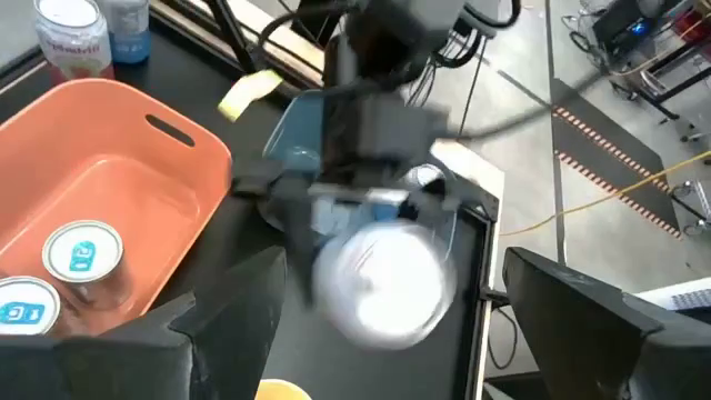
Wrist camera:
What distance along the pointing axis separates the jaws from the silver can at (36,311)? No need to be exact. In the pointing direction, the distance still to close between the jaws and the silver can at (36,311) is 12 cm.
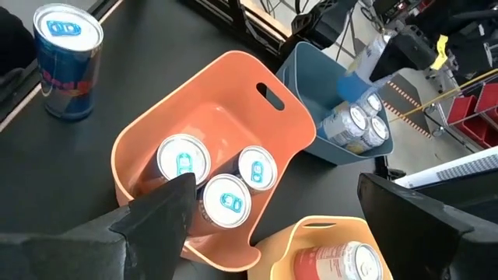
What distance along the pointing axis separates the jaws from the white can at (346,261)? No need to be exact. In the pointing direction, the distance still to close between the jaws and the white can at (346,261) is 16 cm.
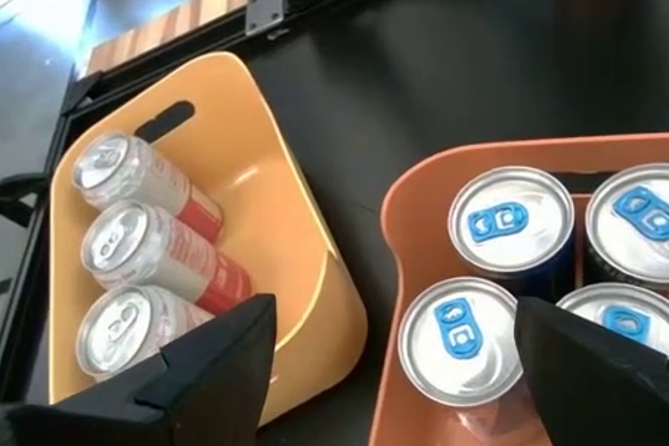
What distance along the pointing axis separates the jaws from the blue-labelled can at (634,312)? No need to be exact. In the pointing direction, the distance still to close between the jaws and the blue-labelled can at (634,312) is 5 cm.
